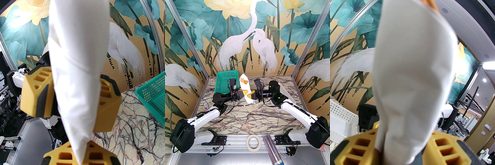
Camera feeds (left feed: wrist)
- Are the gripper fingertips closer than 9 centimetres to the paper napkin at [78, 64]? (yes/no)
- yes
